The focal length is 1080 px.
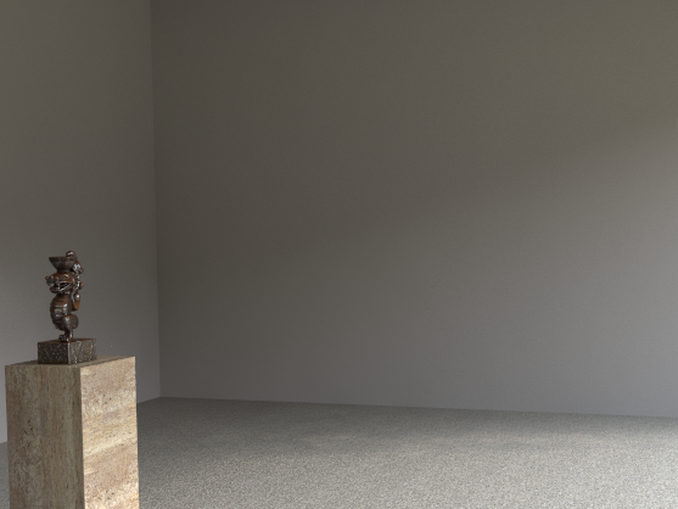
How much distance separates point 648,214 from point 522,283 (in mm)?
869

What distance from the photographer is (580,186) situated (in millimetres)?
6462

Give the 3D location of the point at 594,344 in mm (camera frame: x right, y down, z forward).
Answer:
(1556, 543, 6453)

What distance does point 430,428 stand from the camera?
6.13 metres

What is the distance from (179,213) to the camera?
7.44 m

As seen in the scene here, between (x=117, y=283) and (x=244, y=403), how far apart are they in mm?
1119

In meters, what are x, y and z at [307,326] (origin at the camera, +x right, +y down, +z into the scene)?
(-0.20, 0.48, 7.13)

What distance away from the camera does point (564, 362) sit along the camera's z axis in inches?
257

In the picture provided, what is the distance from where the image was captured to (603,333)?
643 centimetres

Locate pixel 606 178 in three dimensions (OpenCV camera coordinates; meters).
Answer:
(1.61, -0.46, 6.40)

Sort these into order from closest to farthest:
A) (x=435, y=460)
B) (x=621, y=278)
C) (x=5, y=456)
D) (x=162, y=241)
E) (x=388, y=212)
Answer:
1. (x=435, y=460)
2. (x=5, y=456)
3. (x=621, y=278)
4. (x=388, y=212)
5. (x=162, y=241)

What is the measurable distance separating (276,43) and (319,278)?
5.07ft

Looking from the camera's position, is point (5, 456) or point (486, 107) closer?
point (5, 456)

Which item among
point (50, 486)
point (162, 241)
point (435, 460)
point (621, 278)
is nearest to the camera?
point (50, 486)

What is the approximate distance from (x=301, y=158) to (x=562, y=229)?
5.83 ft

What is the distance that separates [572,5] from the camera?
6.45 meters

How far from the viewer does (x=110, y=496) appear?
12.3 feet

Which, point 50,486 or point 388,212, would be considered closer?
point 50,486

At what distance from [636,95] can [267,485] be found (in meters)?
3.24

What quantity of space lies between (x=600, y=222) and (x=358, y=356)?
1.78 metres

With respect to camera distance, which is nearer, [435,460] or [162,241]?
[435,460]

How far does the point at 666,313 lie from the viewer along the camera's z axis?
6292mm

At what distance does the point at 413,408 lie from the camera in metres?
6.82
